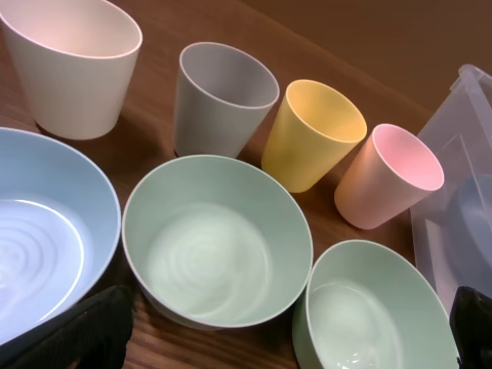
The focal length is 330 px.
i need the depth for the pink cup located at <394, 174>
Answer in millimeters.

Roughly 262 millimeters.

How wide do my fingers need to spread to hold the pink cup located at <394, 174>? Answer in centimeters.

Roughly 6.2 centimeters.

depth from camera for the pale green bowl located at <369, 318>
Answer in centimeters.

Roughly 26.3 centimeters.

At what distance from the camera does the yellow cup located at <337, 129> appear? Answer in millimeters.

Roughly 310 millimeters.

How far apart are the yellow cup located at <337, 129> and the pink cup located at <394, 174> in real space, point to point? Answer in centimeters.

Roughly 7.5 centimeters.

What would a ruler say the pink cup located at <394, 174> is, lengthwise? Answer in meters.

Roughly 0.102 meters.

